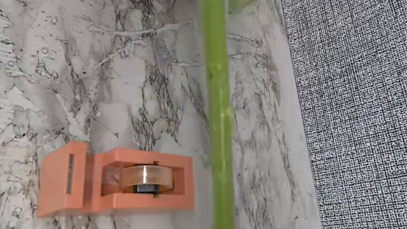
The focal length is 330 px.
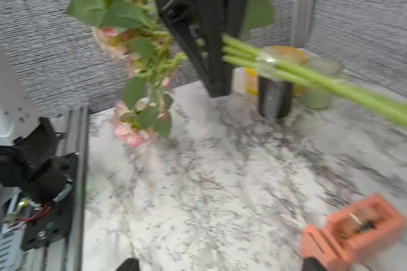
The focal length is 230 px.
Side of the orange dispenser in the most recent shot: right.
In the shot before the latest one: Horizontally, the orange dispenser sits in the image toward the left.
